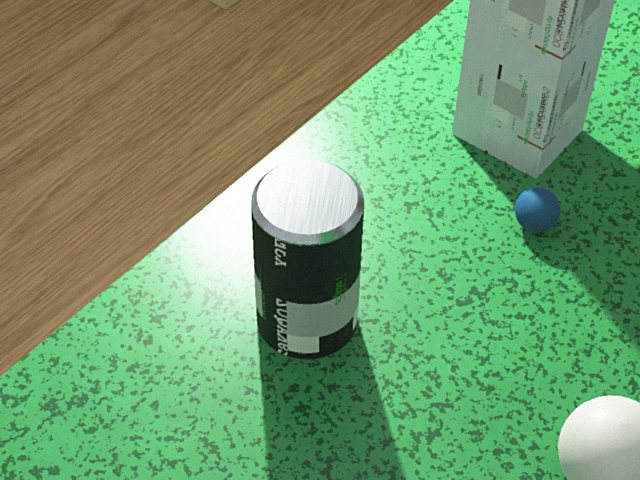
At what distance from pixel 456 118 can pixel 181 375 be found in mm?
287

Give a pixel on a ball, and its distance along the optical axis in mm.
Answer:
[537,209], 808 mm

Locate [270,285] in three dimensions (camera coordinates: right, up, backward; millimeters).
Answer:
(-30, -27, -709)

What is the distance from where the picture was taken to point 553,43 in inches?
30.40

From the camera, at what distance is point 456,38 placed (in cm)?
96.4

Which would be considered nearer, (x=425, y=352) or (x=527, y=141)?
(x=425, y=352)

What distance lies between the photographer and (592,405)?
2.217 ft

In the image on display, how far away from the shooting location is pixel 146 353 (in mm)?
762

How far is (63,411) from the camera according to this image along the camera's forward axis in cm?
73.3

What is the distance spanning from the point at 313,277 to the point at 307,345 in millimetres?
68

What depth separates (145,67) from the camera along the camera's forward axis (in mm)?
2173

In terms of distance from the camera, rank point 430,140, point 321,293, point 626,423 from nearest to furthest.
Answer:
point 626,423
point 321,293
point 430,140

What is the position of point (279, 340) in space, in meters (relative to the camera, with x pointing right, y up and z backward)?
(-0.025, -0.063, -0.747)

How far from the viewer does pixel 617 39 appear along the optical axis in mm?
965

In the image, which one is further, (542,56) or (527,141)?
(527,141)

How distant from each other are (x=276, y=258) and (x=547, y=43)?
240 millimetres

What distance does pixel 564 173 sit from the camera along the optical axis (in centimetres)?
86.8

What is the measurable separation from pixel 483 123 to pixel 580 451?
285mm
